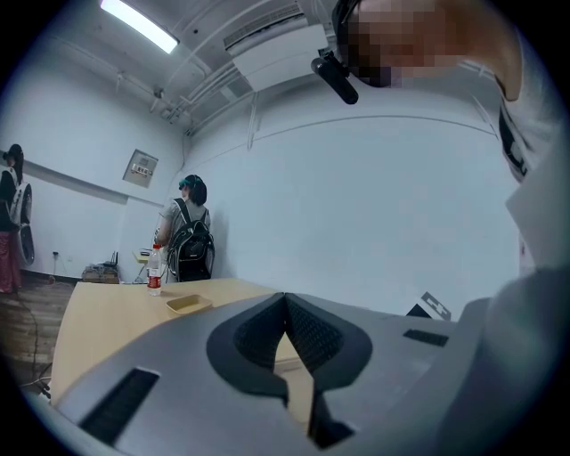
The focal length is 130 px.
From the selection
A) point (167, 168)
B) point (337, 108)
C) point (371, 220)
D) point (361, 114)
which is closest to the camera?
point (371, 220)

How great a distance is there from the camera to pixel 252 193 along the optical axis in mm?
1161

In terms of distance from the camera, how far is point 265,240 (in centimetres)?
101.5

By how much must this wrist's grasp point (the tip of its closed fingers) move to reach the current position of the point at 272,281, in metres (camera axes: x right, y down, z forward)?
(-0.090, 0.340, 0.816)

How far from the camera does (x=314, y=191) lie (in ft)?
3.019

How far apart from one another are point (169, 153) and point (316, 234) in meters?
2.845

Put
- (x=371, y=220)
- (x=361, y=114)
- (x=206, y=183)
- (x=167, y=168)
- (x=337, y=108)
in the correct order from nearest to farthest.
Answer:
(x=371, y=220) < (x=361, y=114) < (x=337, y=108) < (x=206, y=183) < (x=167, y=168)

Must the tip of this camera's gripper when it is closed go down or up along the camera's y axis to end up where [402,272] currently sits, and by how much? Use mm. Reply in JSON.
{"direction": "down", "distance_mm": 207}

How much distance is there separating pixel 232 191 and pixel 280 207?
596 millimetres

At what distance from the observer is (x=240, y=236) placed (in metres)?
1.132

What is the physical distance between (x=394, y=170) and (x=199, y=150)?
260.7 centimetres

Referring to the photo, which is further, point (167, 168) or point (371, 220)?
point (167, 168)

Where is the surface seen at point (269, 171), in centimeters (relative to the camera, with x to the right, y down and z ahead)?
(-13.2, -49.4, 112.7)

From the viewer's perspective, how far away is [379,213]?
715mm

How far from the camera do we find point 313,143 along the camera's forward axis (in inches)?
39.09

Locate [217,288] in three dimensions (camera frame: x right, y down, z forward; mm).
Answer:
(-409, 374, 736)

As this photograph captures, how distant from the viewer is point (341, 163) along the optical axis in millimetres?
870

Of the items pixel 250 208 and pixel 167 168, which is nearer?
pixel 250 208

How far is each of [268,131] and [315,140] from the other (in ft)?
1.903

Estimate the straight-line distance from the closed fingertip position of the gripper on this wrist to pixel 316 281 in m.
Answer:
0.776

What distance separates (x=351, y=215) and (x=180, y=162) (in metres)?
2.929

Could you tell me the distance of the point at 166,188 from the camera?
189.1cm

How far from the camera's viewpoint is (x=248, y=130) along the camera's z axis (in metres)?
1.322

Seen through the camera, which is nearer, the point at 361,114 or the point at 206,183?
the point at 361,114

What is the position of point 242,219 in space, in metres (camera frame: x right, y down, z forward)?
(-0.367, -0.070, 1.153)

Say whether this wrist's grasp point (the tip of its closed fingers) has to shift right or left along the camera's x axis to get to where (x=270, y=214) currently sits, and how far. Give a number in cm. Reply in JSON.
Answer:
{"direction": "left", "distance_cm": 11.8}

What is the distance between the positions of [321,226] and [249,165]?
94.2 cm
